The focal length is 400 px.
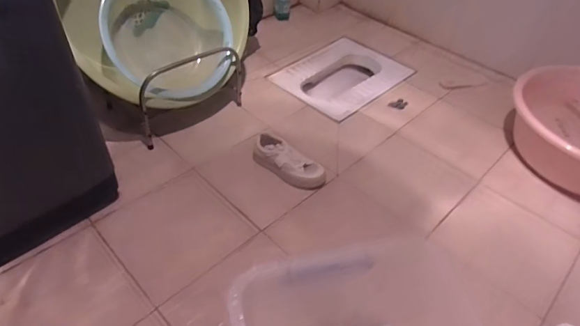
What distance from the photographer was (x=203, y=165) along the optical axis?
3.872 ft

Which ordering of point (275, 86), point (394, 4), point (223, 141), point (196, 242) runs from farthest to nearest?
point (394, 4), point (275, 86), point (223, 141), point (196, 242)

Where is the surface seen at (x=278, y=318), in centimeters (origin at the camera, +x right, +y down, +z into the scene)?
(-2.2, 29.9, 77.0)

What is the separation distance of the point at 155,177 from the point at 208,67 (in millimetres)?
374

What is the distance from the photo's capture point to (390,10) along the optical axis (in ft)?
6.037

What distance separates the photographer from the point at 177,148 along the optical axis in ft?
4.055

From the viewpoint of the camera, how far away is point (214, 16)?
122.0 cm

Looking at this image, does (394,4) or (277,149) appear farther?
(394,4)

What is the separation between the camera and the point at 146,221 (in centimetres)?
104.7

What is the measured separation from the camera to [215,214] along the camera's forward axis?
107.5 cm

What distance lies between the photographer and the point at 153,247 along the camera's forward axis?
987 millimetres

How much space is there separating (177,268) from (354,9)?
1.493 meters

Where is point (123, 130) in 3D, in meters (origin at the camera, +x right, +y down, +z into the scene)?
(-0.487, -0.095, 1.171)

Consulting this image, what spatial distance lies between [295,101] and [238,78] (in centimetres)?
22.4

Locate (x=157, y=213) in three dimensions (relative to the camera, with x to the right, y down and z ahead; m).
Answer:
(-0.354, 0.135, 1.071)

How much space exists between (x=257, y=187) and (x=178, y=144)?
30.4 centimetres

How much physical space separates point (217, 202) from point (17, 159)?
50.2 centimetres

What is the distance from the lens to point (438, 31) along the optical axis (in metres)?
1.760

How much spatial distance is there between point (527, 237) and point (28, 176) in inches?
44.79

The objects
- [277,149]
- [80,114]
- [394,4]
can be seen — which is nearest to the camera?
[80,114]

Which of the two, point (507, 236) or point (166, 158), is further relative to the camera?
point (166, 158)

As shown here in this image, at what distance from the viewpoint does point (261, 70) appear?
1615 mm

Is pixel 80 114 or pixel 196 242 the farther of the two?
pixel 196 242
